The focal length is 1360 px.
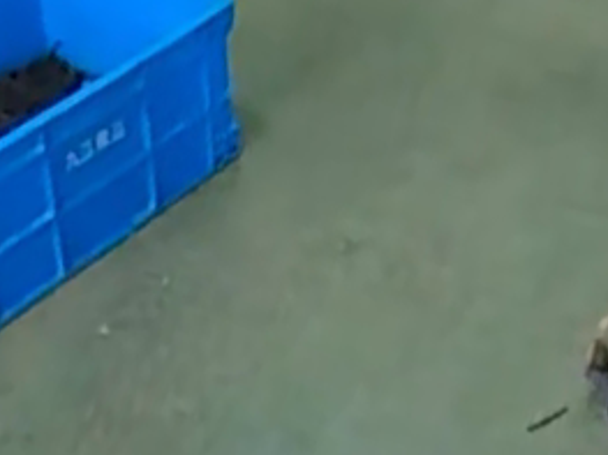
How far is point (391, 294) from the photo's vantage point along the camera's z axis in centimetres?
172.3

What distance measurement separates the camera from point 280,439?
1.556 metres

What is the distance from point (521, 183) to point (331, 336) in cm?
55.2

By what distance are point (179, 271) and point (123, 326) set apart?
5.39 inches

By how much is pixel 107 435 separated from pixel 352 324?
1.078ft

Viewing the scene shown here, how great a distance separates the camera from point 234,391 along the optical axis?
1.604 m

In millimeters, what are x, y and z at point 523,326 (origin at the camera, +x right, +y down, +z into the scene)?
(269, 122, 1653)

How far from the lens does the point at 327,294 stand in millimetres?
1729

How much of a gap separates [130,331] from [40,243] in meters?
0.155

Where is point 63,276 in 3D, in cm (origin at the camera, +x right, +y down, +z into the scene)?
(-30.1, 6.1, 175.0)

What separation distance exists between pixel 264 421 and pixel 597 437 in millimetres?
379

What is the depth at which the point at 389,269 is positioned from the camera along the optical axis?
5.779ft

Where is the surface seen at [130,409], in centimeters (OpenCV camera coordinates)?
(-19.6, 20.8, 158.1)

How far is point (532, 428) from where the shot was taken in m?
1.547

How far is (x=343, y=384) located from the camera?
1.608 metres

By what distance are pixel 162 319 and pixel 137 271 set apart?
0.358 ft

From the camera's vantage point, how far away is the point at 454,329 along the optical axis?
1674 millimetres

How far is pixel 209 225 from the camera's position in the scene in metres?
1.839
